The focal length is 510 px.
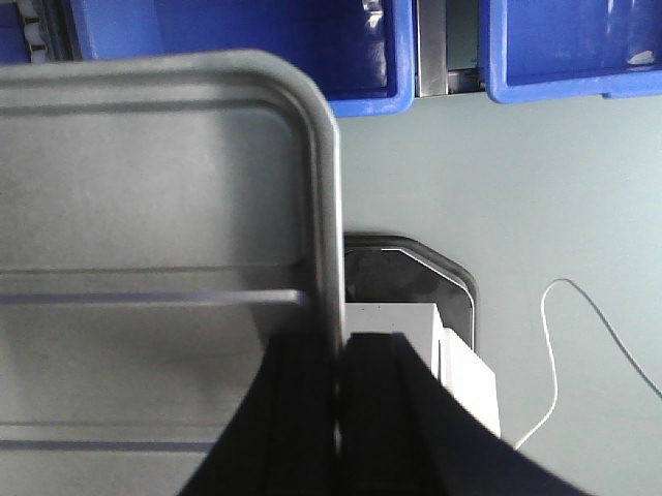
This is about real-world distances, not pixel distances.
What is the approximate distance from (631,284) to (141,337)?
3.525 feet

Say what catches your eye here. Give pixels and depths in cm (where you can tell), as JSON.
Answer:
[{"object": "white cable", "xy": [551, 345]}, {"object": "tray", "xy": [155, 186], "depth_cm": 11.3}]

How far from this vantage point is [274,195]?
0.118m

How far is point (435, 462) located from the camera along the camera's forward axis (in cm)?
7.1

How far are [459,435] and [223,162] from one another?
0.240ft

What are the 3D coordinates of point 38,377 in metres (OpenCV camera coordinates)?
(-0.077, 0.039, 0.137)

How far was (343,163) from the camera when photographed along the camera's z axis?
119.4 centimetres

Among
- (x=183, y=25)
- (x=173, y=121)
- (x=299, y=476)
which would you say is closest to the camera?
(x=299, y=476)

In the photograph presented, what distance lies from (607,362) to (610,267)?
28.0cm

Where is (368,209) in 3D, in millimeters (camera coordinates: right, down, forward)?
(86, -51, 1165)

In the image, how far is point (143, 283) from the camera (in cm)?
12.4

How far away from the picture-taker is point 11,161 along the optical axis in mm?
116

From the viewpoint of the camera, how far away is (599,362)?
3.644 ft

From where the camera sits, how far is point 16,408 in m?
0.143

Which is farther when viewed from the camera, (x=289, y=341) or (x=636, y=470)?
(x=636, y=470)

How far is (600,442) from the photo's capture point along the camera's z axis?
122.5 centimetres

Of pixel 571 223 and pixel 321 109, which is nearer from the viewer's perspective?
pixel 321 109

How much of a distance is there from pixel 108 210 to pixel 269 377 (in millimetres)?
52
